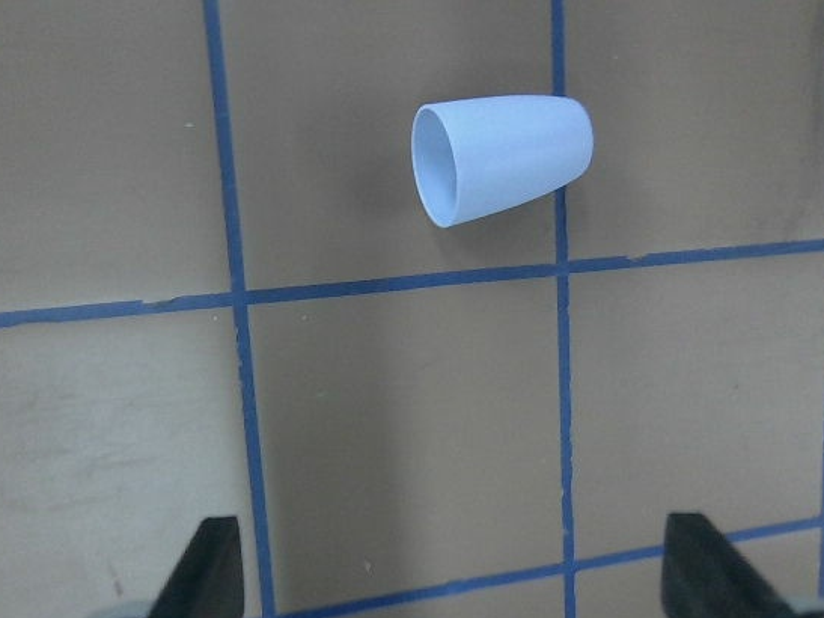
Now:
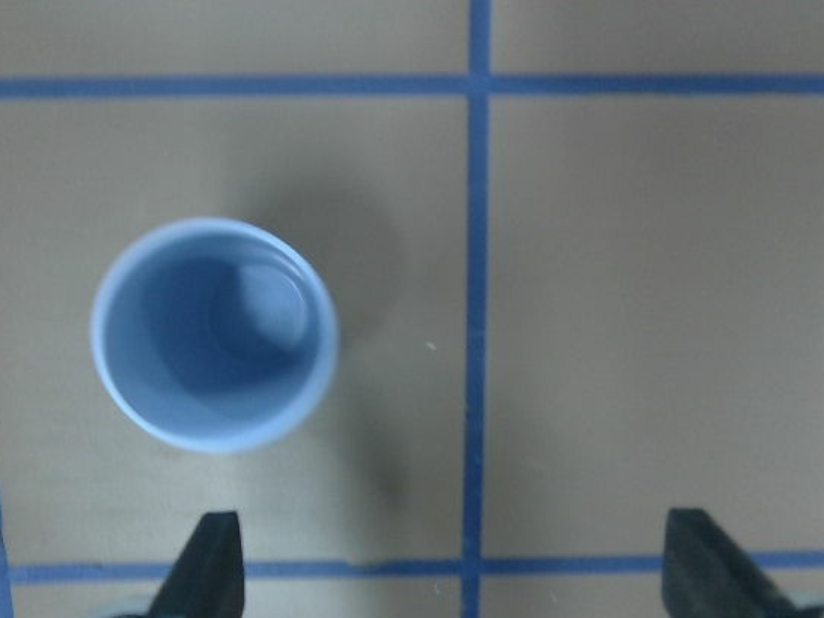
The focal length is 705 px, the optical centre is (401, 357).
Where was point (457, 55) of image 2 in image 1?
out of view
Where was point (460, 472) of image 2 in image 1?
[221, 225]
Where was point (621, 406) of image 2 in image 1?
[334, 169]
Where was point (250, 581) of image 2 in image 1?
[67, 322]
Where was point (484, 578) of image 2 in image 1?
[250, 306]
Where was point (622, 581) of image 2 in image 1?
[352, 301]
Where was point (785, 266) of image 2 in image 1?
[435, 62]
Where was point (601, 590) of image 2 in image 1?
[338, 309]
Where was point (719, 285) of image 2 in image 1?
[391, 77]
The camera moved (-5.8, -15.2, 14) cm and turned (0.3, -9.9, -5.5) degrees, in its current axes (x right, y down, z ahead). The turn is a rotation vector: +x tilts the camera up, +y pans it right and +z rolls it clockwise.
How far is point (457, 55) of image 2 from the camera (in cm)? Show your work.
Same point in image 1: out of view, so can't triangulate
Depth: about 32.2 cm
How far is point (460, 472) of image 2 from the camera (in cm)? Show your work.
Same point in image 1: (221, 225)
Lens distortion: small
With the camera's turn undone = (221, 225) rotated by (-0.3, 9.9, 5.5) degrees = (359, 222)
Shift in y = 222 - 472 = -250 px
Pixels from centre = 222 - 357 = -135 px
Depth = (focal length * move down - pixels from centre * move ahead) / shift = (705 * (-15.2) - (-135) * 14) / (-250) = (-10716 - (-1890)) / (-250) = -8826 / (-250) = 35.3 cm
